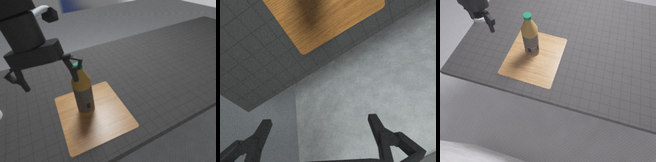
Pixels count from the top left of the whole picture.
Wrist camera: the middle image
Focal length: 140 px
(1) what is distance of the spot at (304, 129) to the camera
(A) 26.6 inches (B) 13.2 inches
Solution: (A)
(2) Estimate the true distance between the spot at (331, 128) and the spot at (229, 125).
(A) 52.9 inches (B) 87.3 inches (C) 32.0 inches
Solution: (A)
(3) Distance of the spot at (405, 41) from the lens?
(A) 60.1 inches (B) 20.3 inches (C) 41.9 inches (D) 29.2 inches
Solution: (D)
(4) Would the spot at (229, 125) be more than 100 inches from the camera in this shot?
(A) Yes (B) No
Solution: (B)
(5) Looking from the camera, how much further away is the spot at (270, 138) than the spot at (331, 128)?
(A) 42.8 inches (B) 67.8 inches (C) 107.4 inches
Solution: (A)
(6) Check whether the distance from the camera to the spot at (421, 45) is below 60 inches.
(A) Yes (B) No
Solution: (A)
